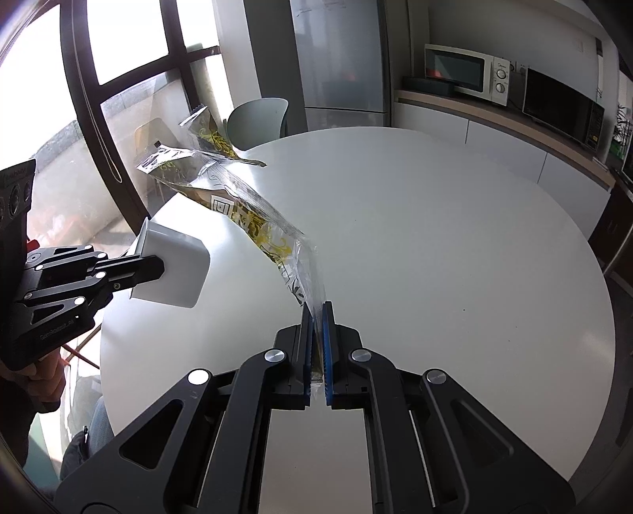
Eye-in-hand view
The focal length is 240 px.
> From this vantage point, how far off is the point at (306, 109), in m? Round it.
1.29
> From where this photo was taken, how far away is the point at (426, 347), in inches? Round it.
7
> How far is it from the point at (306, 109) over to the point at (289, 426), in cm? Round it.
150
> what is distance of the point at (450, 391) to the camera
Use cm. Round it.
6
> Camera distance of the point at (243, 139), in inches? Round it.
41
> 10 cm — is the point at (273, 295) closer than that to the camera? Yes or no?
no
